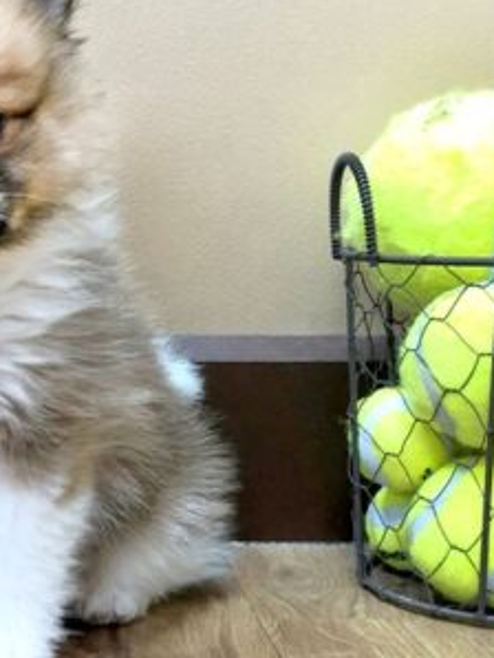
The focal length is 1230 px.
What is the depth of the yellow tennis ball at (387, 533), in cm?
53.9
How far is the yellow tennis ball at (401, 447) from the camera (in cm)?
52.0
